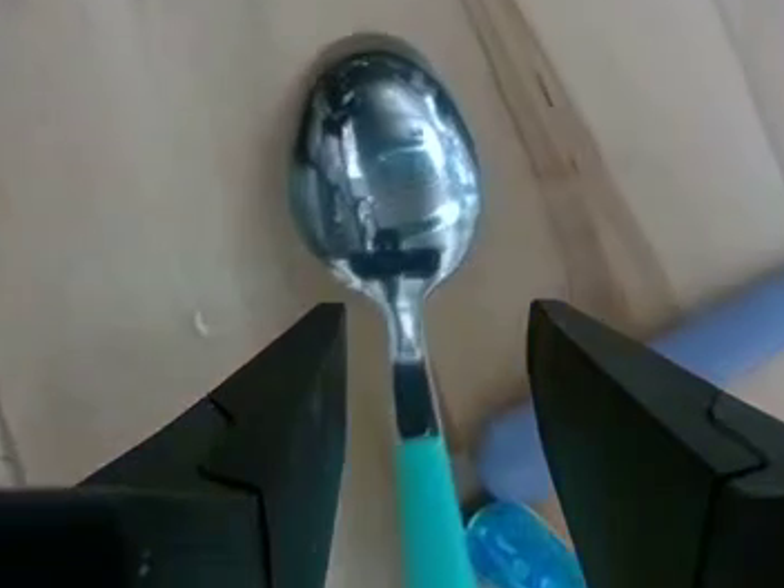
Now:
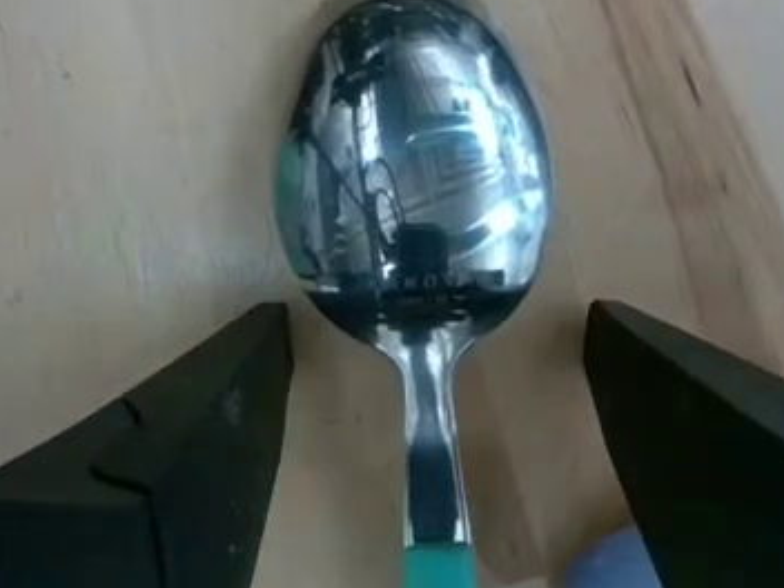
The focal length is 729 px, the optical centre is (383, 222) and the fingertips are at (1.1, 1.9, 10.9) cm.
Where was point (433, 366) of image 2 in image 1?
[405, 307]
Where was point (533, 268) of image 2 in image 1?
[470, 242]
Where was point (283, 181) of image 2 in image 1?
[294, 196]
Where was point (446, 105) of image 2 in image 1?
[405, 133]
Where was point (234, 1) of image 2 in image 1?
[231, 59]
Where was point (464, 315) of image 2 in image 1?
[426, 274]
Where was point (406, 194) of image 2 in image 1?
[380, 198]
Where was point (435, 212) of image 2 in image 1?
[401, 210]
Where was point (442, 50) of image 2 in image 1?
[399, 92]
